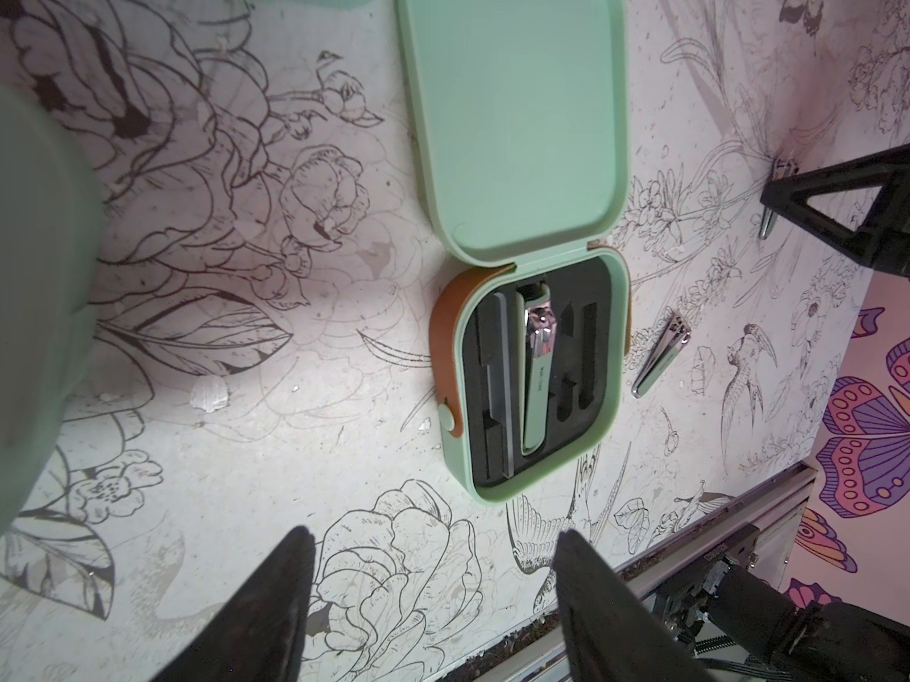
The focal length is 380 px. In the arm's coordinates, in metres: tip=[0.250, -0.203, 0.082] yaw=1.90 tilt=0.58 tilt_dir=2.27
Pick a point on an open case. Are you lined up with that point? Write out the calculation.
Open case: pixel (518, 117)
Going straight down, the gripper lands at: (344, 427)
Gap right in the picture: about 0.078 m
Gap up in the picture: about 0.113 m
Picture right, in the arm's axes = (cos(yaw), sin(yaw)) = (cos(1.90), sin(1.90)) = (-0.323, 0.946)
Picture up, in the arm's axes = (-sin(yaw), cos(yaw)) = (-0.946, -0.323)
Move = gap right * picture right + gap up * picture up = 0.078 * (-0.323, 0.946) + 0.113 * (-0.946, -0.323) = (-0.132, 0.037) m
Goal = tip + move = (0.250, -0.203) + (-0.132, 0.037) = (0.118, -0.166) m
Length of the move = sqrt((-0.132)^2 + 0.037^2) = 0.137 m
Lined up (within 0.02 m)? 0.137 >= 0.02, so no
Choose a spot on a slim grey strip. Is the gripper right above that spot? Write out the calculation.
Slim grey strip: pixel (507, 383)
Going straight down, the gripper lands at: (344, 427)
Gap right in the picture: about 0.069 m
Gap up in the picture: about 0.008 m
Picture right, in the arm's axes = (cos(yaw), sin(yaw)) = (cos(1.90), sin(1.90)) = (-0.323, 0.946)
Picture up, in the arm's axes = (-sin(yaw), cos(yaw)) = (-0.946, -0.323)
Move = gap right * picture right + gap up * picture up = 0.069 * (-0.323, 0.946) + 0.008 * (-0.946, -0.323) = (-0.030, 0.063) m
Goal = tip + move = (0.250, -0.203) + (-0.030, 0.063) = (0.220, -0.140) m
Length of the move = sqrt((-0.030)^2 + 0.063^2) = 0.070 m
Lined up (within 0.02 m)? 0.070 >= 0.02, so no
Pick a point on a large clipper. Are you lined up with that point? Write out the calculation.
Large clipper: pixel (540, 366)
Going straight down, the gripper lands at: (344, 427)
Gap right in the picture: about 0.088 m
Gap up in the picture: about 0.013 m
Picture right, in the arm's axes = (cos(yaw), sin(yaw)) = (cos(1.90), sin(1.90)) = (-0.323, 0.946)
Picture up, in the arm's axes = (-sin(yaw), cos(yaw)) = (-0.946, -0.323)
Move = gap right * picture right + gap up * picture up = 0.088 * (-0.323, 0.946) + 0.013 * (-0.946, -0.323) = (-0.041, 0.079) m
Goal = tip + move = (0.250, -0.203) + (-0.041, 0.079) = (0.209, -0.124) m
Length of the move = sqrt((-0.041)^2 + 0.079^2) = 0.089 m
Lined up (within 0.02 m)? 0.089 >= 0.02, so no
